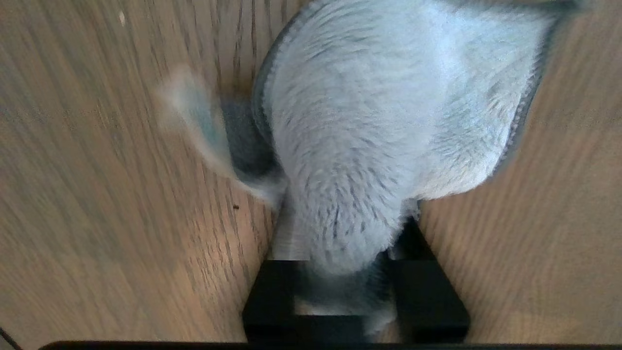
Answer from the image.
Measured from the camera, the closer of the surface at 216,28 and the surface at 533,174 is the surface at 216,28.
The distance separating the surface at 19,228 and the surface at 216,28 is roughly 16.2 centimeters.
From where the picture was taken, the surface at 59,23 is about 11.6 centimeters away.
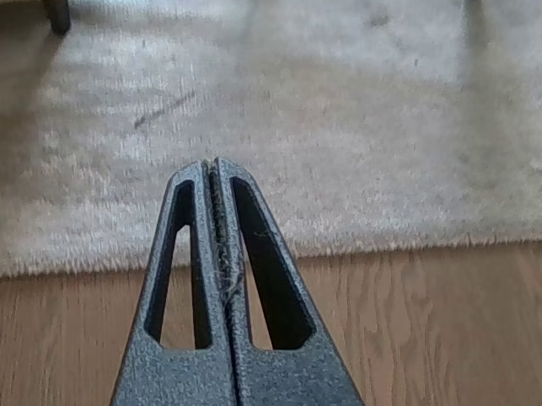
The distance separating the surface at 202,15 and the surface at 491,282 is roughly 62.0 centimeters.
From where the picture was taken, the surface at 104,153 is about 80.2 centimeters away.
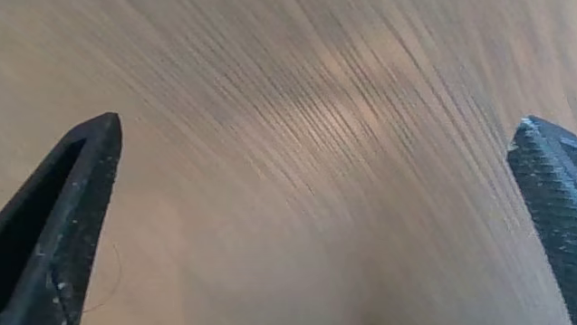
The distance separating the surface at 165,114 and the surface at 492,148 is roughly 17.3 centimeters.
From where the picture was taken, the surface at 492,148 is about 26.4 centimeters away.
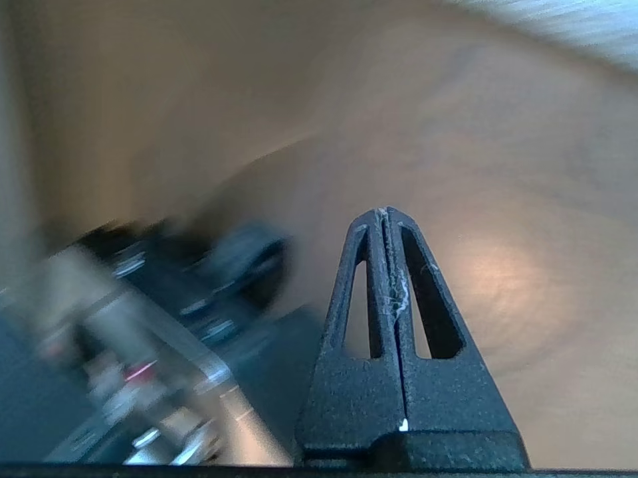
The distance separating the surface at 177,350 and the surface at 178,357 is roughly 0.8 centimeters.
From where the picture was taken, the surface at 178,357 is about 43.0 centimeters away.
